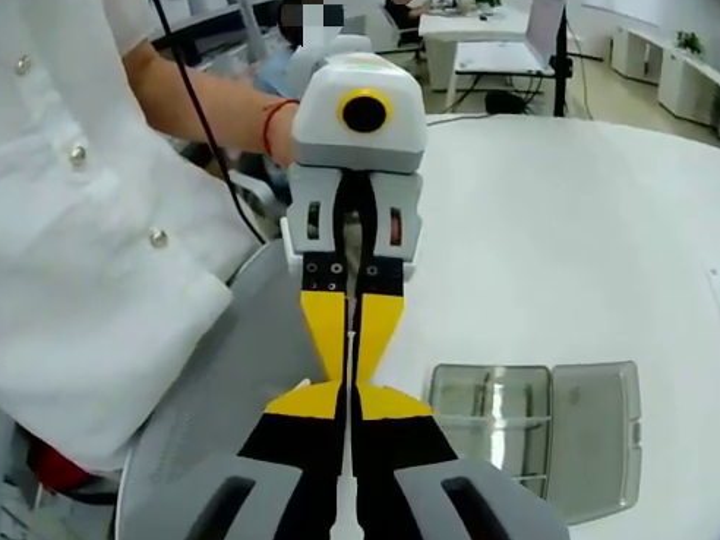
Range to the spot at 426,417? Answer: 0.084 meters from the camera.
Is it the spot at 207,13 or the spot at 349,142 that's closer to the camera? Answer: The nearer one is the spot at 349,142.
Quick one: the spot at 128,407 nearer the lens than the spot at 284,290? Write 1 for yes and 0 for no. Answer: 1
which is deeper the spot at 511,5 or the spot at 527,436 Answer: The spot at 511,5 is farther.
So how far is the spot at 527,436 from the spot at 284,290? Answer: Just about 0.283 meters.
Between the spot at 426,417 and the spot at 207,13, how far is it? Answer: About 1.927 meters apart.
